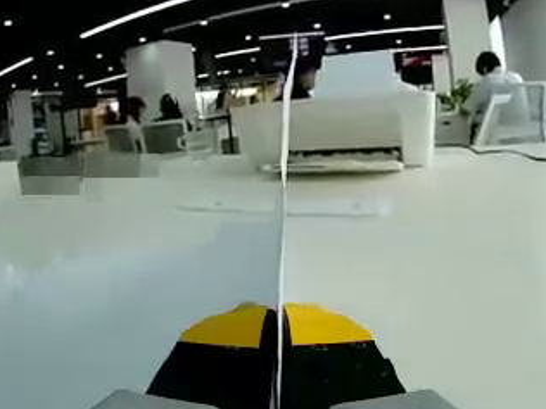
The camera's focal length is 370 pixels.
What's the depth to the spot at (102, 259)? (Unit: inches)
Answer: 13.3
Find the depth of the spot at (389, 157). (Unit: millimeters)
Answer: 706
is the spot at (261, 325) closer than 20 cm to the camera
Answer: Yes
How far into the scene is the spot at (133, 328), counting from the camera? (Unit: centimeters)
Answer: 21.7
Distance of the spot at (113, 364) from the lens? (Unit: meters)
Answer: 0.177
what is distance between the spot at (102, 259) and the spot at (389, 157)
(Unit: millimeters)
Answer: 569
